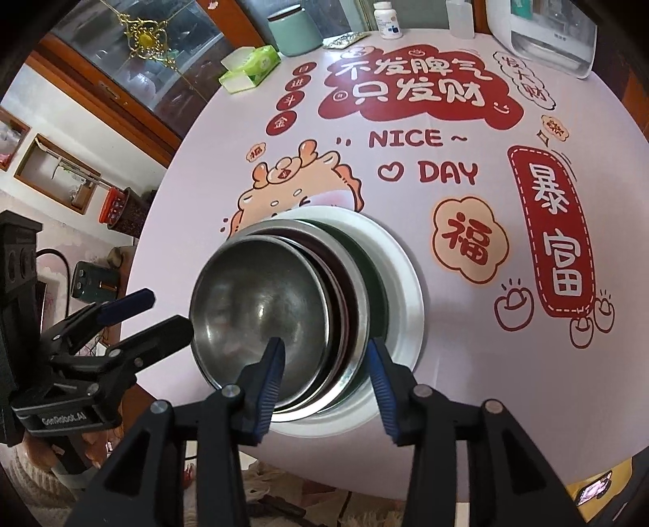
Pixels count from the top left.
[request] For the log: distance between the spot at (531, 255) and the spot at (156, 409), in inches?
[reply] 11.6
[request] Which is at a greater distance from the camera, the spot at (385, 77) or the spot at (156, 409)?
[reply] spot at (385, 77)
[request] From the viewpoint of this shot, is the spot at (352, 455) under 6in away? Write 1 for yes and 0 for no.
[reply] 0
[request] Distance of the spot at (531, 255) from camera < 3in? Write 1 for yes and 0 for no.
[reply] 0
